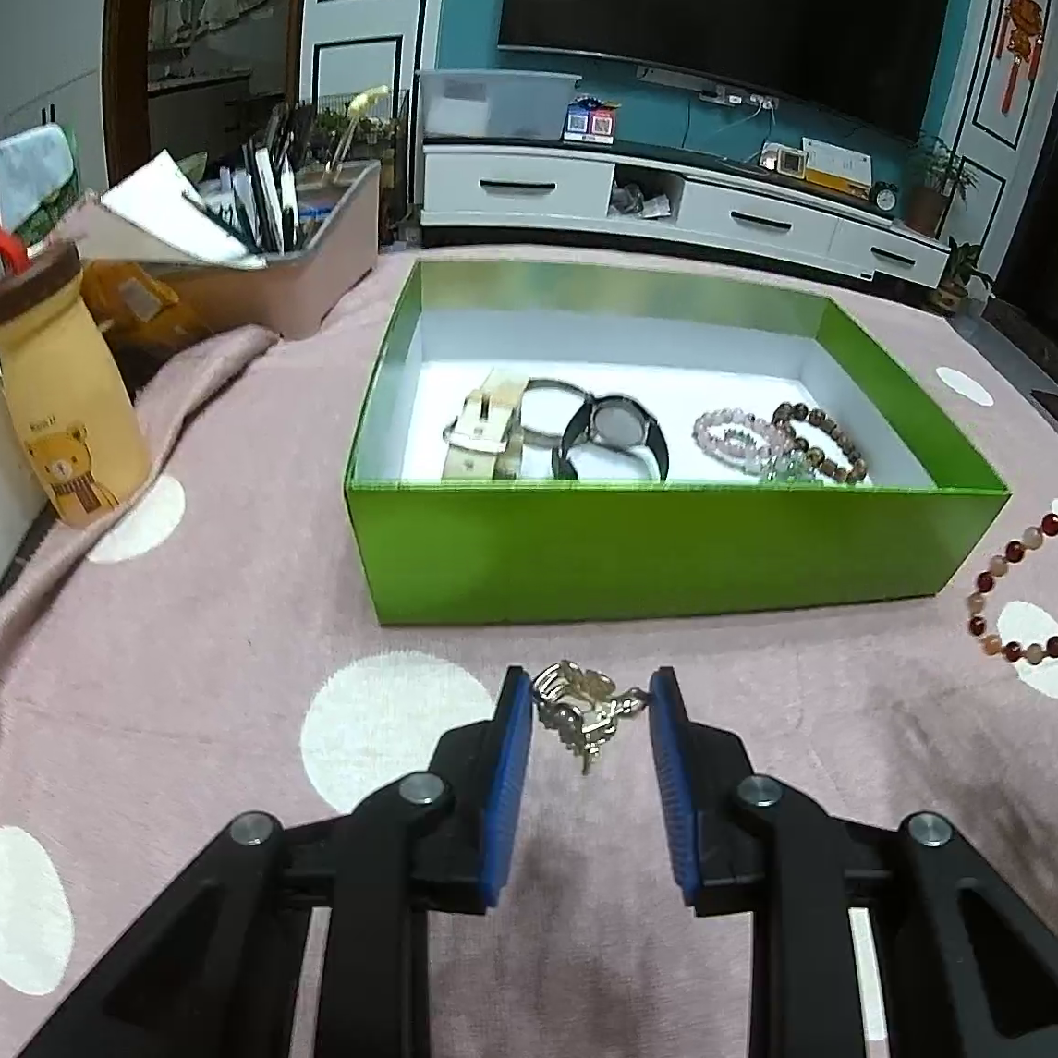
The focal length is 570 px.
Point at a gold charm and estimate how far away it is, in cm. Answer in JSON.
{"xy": [579, 704], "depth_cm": 11.6}
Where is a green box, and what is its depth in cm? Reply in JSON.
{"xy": [446, 550], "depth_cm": 18.2}
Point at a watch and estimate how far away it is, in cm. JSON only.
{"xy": [611, 420], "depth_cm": 28.7}
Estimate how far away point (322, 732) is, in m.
0.175
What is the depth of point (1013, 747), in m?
0.198
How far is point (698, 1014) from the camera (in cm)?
12.5
